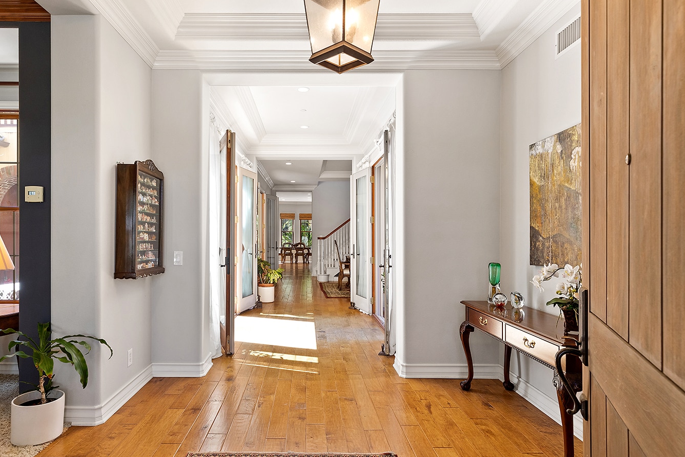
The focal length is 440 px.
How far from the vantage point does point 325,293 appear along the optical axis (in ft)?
31.2

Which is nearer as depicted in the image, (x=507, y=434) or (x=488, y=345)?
(x=507, y=434)

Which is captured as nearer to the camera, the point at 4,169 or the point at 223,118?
the point at 4,169

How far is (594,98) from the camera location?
3.77ft

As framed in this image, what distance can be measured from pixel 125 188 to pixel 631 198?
3067 mm

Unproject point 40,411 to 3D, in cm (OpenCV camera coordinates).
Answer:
(-178, 108, 243)

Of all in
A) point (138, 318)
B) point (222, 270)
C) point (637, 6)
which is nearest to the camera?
point (637, 6)

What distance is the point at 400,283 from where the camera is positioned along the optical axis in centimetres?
400

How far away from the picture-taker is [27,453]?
2303mm

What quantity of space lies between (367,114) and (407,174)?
2.19 meters

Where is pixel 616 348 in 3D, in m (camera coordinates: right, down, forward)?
(0.57, 0.25, 0.96)

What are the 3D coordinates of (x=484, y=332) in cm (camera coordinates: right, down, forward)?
(122, 91, 391)

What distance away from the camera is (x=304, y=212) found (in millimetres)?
18998

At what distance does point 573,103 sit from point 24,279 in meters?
3.79

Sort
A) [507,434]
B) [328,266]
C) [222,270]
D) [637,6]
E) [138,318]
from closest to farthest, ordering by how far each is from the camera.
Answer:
1. [637,6]
2. [507,434]
3. [138,318]
4. [222,270]
5. [328,266]

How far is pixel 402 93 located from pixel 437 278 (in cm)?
166

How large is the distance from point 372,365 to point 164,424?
2.09 meters

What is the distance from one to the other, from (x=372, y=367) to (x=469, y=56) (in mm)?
2941

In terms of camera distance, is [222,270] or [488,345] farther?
[222,270]

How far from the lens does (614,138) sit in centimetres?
100

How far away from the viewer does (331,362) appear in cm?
434

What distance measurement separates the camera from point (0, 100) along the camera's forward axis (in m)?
3.80

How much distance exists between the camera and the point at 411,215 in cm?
396
